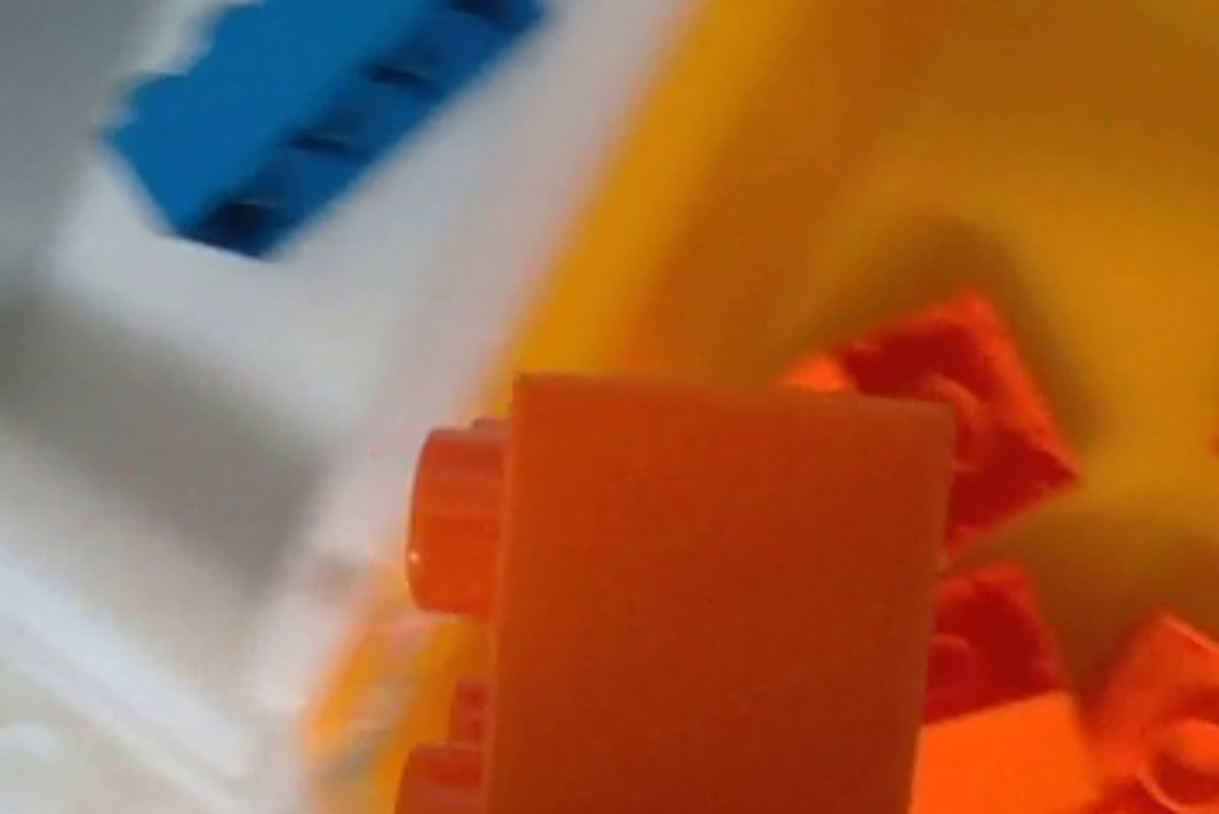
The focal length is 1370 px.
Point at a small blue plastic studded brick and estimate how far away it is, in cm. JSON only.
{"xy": [396, 5], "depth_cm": 18.9}
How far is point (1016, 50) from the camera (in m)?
0.194
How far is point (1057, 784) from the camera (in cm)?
17.9
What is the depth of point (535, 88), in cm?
21.8
